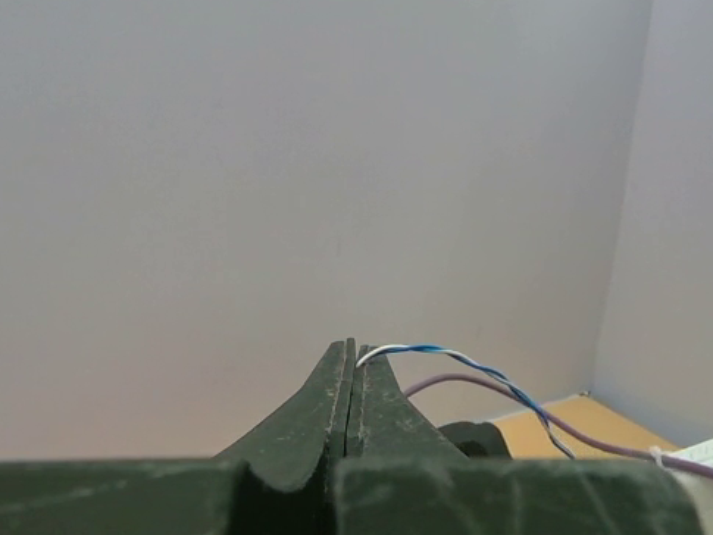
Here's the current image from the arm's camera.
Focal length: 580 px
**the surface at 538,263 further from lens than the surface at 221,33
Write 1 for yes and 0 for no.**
1

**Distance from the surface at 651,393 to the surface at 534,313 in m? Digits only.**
0.253

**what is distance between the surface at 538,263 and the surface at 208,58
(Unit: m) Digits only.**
0.582

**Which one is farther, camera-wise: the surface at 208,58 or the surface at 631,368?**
surface at 631,368

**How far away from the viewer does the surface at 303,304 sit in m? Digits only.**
0.750

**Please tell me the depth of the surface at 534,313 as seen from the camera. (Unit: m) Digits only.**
0.945

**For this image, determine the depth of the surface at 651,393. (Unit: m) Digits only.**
0.956

